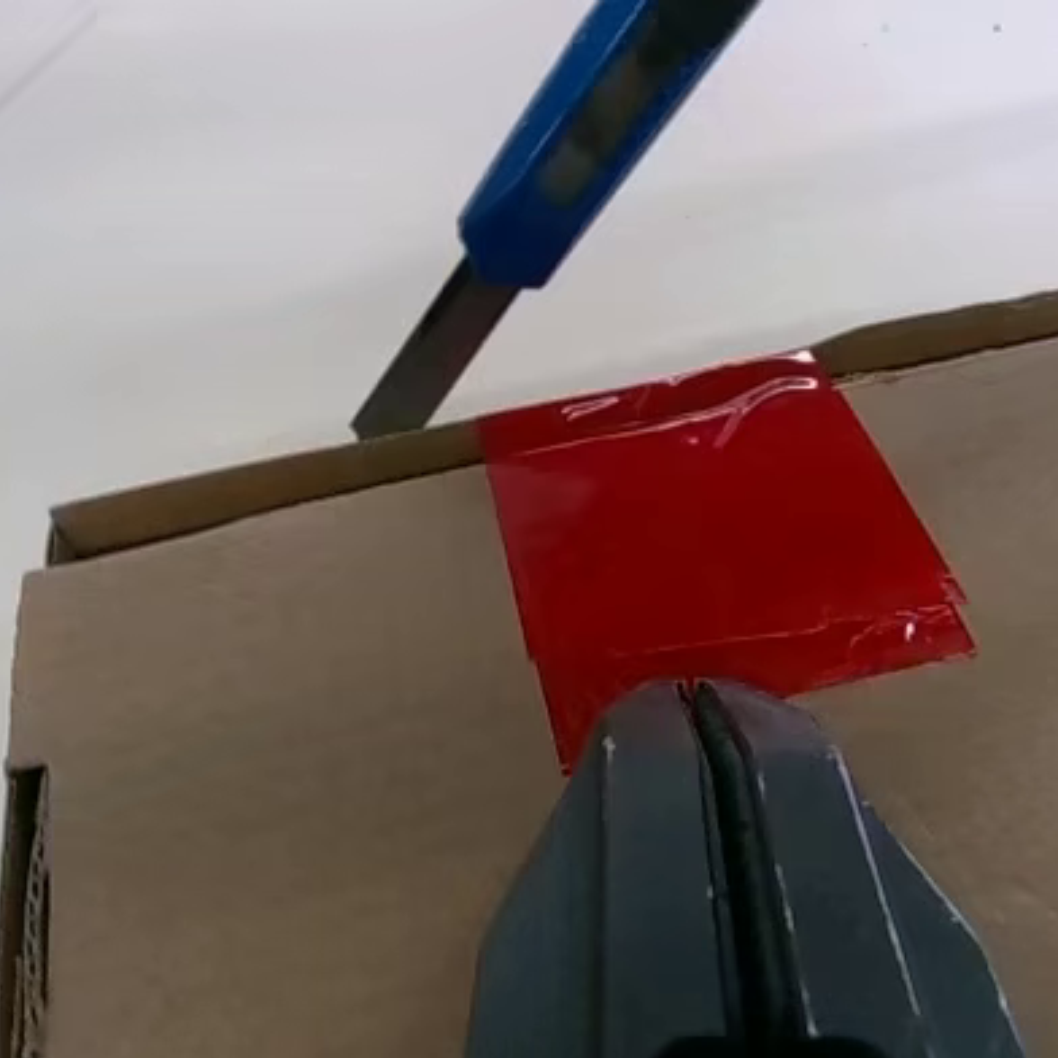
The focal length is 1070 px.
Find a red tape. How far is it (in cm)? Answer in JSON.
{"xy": [711, 527], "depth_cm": 12.2}
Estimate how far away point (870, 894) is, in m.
0.065
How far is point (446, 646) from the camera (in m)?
0.113
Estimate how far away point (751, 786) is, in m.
0.075
